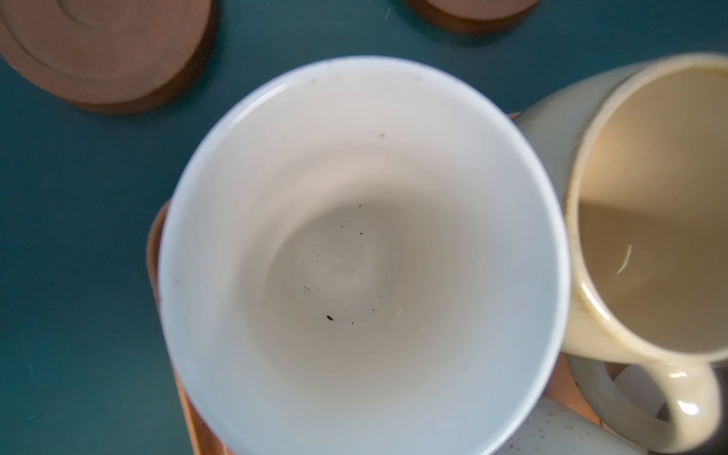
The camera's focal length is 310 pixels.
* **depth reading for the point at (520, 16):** 0.18 m.
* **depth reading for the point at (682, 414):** 0.10 m.
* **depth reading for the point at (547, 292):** 0.06 m.
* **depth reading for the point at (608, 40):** 0.19 m.
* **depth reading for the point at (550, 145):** 0.10 m.
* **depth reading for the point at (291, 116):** 0.07 m.
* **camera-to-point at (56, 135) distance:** 0.16 m.
